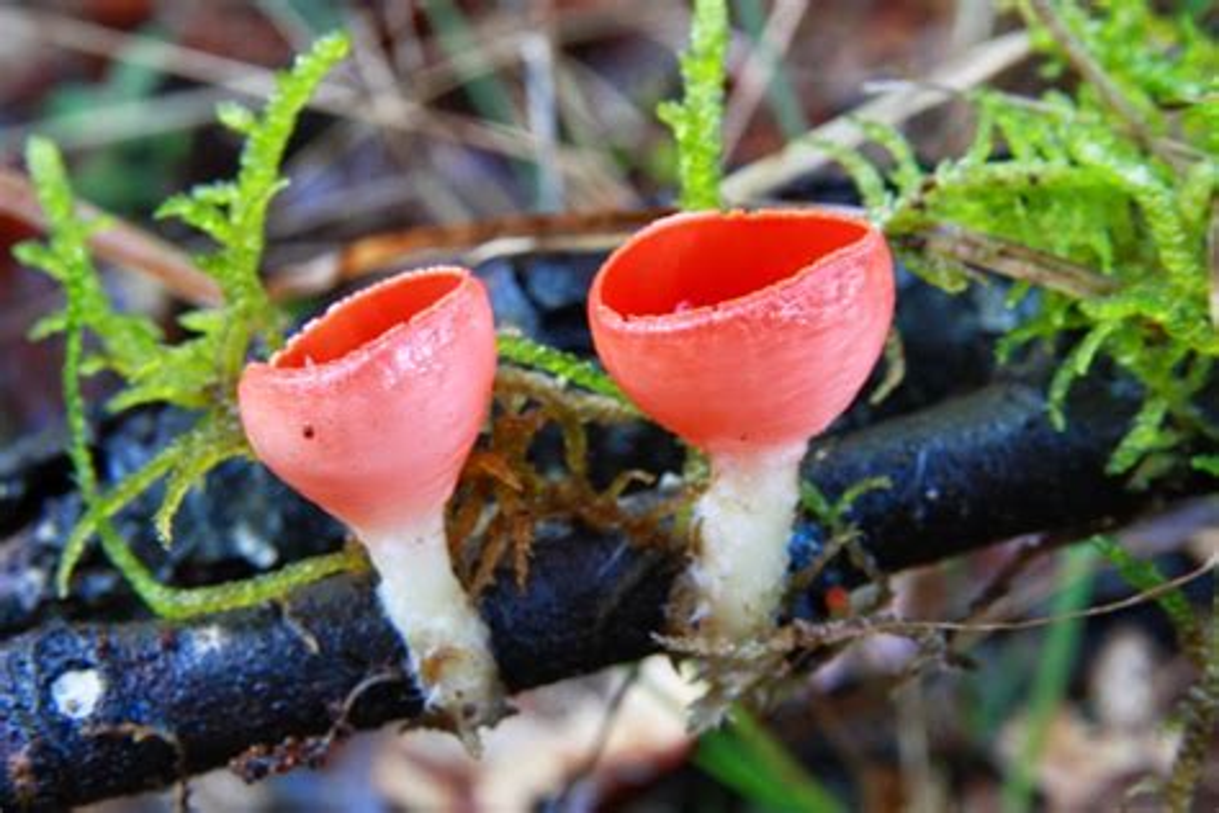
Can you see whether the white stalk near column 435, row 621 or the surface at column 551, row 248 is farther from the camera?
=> The surface at column 551, row 248 lies farther out.
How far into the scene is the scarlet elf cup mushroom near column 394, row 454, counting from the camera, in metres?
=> Its depth is about 0.203 metres.
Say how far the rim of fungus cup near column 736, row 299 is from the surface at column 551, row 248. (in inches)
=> Close to 3.0 inches.
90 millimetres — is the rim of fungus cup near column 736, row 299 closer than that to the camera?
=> No.
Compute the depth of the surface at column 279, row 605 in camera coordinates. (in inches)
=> Roughly 9.0 inches.
